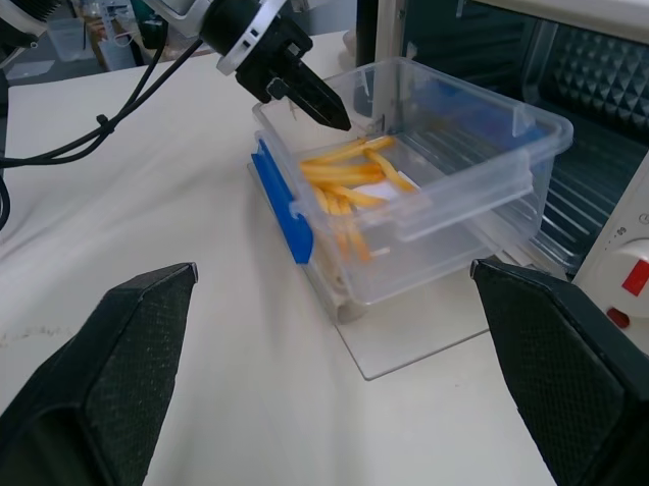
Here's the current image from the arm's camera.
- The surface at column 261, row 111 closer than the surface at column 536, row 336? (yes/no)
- No.
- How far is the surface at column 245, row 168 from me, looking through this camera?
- 43.1 cm.
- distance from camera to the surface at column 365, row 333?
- 26.5 cm.
